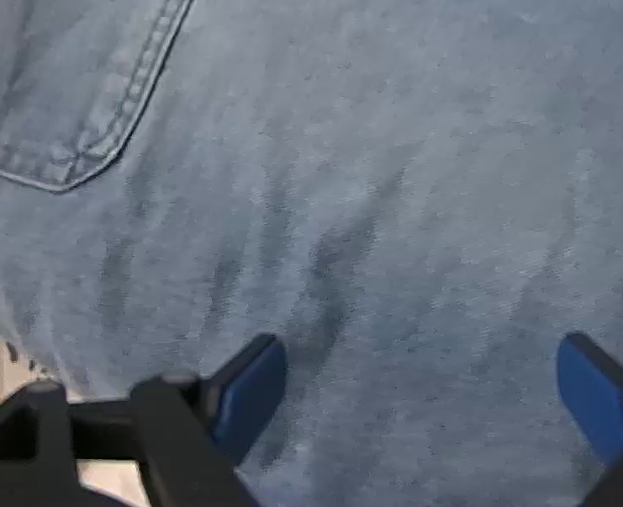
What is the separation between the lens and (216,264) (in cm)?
15.5

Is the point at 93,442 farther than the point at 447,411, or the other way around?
the point at 447,411

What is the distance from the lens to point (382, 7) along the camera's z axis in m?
0.158

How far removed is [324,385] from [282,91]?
7.5 centimetres

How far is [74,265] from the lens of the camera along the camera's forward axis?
0.161 m

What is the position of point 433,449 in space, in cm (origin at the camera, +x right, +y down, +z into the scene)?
(2.8, 4.7, 14.3)

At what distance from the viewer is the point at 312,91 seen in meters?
0.157

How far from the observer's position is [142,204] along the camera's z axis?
160mm

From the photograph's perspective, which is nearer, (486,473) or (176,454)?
(176,454)

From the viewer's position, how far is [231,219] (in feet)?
0.510

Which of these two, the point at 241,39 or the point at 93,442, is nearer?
the point at 93,442

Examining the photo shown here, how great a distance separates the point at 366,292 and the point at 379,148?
35 millimetres

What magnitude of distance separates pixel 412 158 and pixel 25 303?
0.112 meters

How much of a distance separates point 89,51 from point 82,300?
0.237ft

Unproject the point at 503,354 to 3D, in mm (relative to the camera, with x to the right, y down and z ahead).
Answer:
(44, 24, 140)

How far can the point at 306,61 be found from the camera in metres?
0.159

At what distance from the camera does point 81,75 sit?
0.559ft

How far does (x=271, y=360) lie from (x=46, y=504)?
0.217ft

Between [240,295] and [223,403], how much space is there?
5.1 cm

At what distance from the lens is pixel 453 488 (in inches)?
5.58

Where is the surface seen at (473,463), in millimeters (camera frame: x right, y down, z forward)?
(37, 51, 141)
